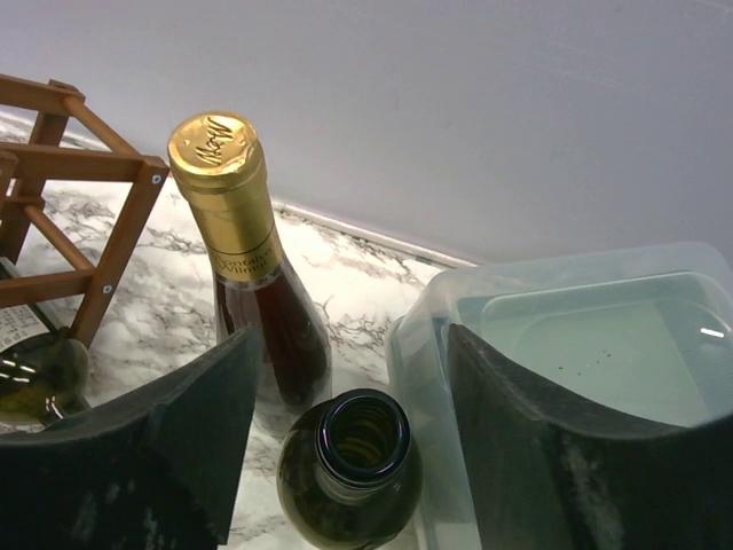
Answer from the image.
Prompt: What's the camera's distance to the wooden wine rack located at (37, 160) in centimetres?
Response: Roughly 26.1 cm

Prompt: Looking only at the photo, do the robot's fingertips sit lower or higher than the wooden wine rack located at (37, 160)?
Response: Lower

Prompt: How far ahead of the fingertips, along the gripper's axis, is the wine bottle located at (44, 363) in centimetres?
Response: Roughly 7.8 cm

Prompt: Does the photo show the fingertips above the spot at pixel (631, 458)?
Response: Yes

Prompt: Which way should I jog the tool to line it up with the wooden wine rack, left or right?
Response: Left

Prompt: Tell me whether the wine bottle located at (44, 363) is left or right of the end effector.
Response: Left

